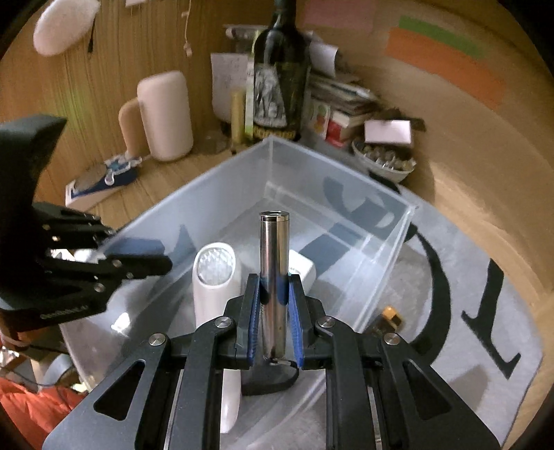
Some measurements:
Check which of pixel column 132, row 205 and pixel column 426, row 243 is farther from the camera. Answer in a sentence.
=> Depth comparison of pixel column 132, row 205 and pixel column 426, row 243: the farther is pixel column 132, row 205.
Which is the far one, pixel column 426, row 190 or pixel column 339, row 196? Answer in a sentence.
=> Given pixel column 426, row 190 and pixel column 339, row 196, the farther one from the lens is pixel column 426, row 190.
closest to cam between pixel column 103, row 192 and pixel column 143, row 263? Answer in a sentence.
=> For pixel column 103, row 192 versus pixel column 143, row 263, closer to the camera is pixel column 143, row 263.
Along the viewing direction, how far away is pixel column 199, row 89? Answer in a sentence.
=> The camera's distance to pixel column 199, row 89 comes out to 32.7 centimetres.
